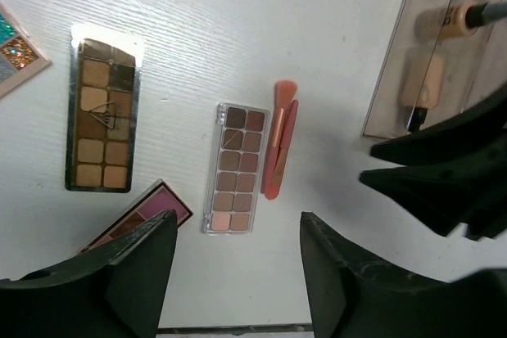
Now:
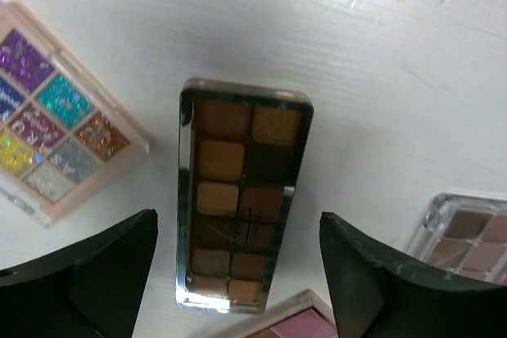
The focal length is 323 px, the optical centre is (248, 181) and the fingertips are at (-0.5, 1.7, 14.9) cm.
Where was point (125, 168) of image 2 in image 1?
[33, 75]
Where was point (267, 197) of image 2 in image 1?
[124, 98]
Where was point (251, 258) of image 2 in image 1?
[117, 146]
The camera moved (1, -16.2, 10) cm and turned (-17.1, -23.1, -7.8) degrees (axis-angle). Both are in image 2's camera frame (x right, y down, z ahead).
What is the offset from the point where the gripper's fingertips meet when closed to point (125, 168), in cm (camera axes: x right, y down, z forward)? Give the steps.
In image 1: (33, 75)
Lens distortion: small
Corrected for the turn = (33, 75) rotated by (17.1, 23.1, 7.8) degrees = (191, -40)
Disparity in y = -40 - 168 = -208 px
Pixels from centre = -40 - 181 = -221 px
Depth = (focal length * move down - pixels from centre * move ahead) / disparity = (323 * (-16.2) - (-221) * 10) / (-208) = (-5232.6 - (-2210)) / (-208) = -3022.6 / (-208) = 14.5 cm
Right of the camera = (x - centre x) * depth / focal length = (125 - 248) * 14.5 / 323 = -5.5 cm
Down from the camera = (y - centre y) * depth / focal length = (168 - 181) * 14.5 / 323 = -0.6 cm
From the fingertips = (right, down, depth) - fingertips = (-5.5, -0.6, 14.5) - (-0.5, 1.7, 14.9) = (-5.0, -2.3, -0.4) cm
Would the fingertips close on that exact spot? no
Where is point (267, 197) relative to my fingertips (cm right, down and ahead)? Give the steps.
In image 1: (124, 98)
Lens distortion: small
Corrected for the turn = (124, 98) rotated by (17.1, 23.1, 7.8) degrees = (273, -17)
Disparity in y = -17 - 197 = -214 px
Pixels from centre = -17 - 181 = -198 px
Depth = (focal length * move down - pixels from centre * move ahead) / disparity = (323 * (-16.2) - (-198) * 10) / (-214) = (-5232.6 - (-1980)) / (-214) = -3252.6 / (-214) = 15.2 cm
Right of the camera = (x - centre x) * depth / focal length = (267 - 248) * 15.2 / 323 = 0.9 cm
Down from the camera = (y - centre y) * depth / focal length = (197 - 181) * 15.2 / 323 = 0.8 cm
From the fingertips = (right, down, depth) - fingertips = (0.9, 0.8, 15.2) - (-0.5, 1.7, 14.9) = (1.4, -0.9, 0.3) cm
Would the fingertips close on that exact spot? maybe
